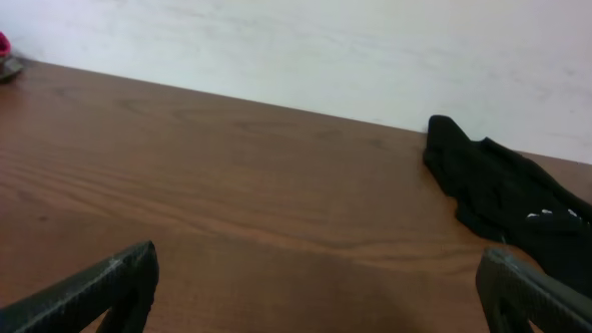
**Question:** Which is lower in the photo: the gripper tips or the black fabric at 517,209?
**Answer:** the gripper tips

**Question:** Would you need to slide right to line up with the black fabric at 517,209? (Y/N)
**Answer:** Y

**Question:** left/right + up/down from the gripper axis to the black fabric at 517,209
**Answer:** right: 262 millimetres, down: 175 millimetres

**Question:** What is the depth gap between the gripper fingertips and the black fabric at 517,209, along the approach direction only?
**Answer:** approx. 286 millimetres

